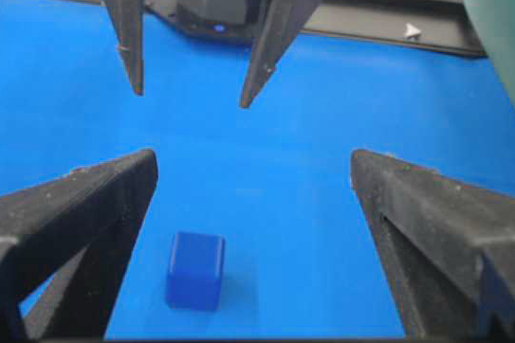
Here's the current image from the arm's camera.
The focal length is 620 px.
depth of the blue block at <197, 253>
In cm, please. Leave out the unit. 43.6
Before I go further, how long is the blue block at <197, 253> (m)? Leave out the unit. 0.053
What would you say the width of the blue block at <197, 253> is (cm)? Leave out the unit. 3.6
